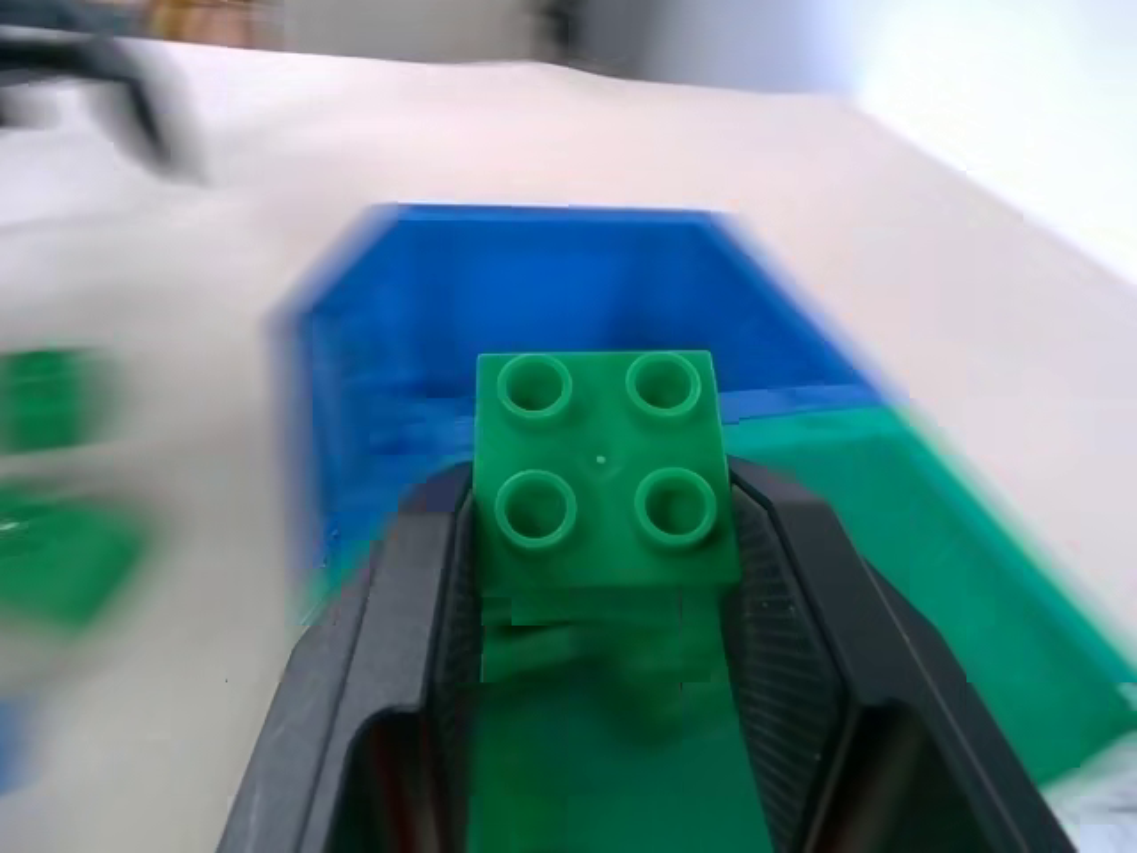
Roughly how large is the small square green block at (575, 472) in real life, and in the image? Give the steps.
True size: about 3.0 cm
Endpoints: (474, 478), (726, 464)
Apparent size = sqrt((726 - 474)^2 + (478 - 464)^2) = 252 px
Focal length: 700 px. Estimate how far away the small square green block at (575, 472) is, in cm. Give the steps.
Distance from the camera = focal length * true size / apparent size = 700 * 3.0 / 252 = 8.3 cm
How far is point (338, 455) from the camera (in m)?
0.199
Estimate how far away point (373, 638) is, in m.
0.062
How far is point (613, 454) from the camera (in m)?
0.086
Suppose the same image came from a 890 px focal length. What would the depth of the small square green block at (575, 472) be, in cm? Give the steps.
Distance from the camera = focal length * true size / apparent size = 890 * 3.0 / 252 = 10.6 cm
